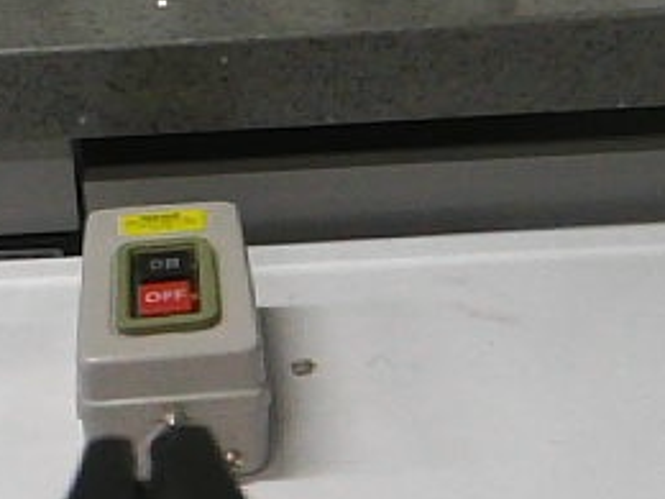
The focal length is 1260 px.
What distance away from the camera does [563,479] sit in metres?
0.406

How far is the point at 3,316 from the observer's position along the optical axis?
48.9 cm

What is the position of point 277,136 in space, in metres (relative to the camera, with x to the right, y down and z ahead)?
(-0.023, -0.047, 0.525)

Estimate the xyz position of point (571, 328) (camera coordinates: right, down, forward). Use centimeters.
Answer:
(8.6, 2.8, 48.3)

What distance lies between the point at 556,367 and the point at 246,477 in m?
0.123

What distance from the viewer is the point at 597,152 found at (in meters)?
0.540

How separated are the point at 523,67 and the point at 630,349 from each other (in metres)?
0.114

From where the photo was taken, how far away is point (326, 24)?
19.68 inches

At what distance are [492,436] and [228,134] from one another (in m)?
0.172

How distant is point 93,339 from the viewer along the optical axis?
1.261 ft

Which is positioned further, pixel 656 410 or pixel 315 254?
pixel 315 254

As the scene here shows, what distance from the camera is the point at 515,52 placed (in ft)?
1.640

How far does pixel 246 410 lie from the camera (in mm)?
387

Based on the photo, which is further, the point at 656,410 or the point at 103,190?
the point at 103,190

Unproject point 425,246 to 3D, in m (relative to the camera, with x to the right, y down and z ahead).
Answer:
(0.038, -0.001, 0.536)

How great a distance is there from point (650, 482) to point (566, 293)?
0.367ft

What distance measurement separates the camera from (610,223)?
0.555m

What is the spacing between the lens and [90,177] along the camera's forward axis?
0.523 m

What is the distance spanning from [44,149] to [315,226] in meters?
0.121
